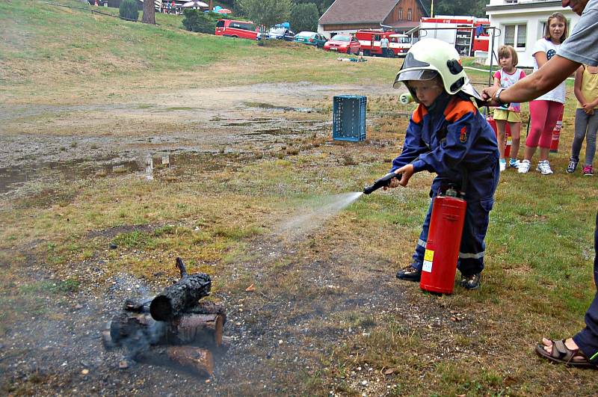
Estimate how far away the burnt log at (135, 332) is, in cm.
331.4
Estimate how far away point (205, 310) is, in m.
3.484
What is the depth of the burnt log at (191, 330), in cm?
324.0
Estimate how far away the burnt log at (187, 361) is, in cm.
311.3
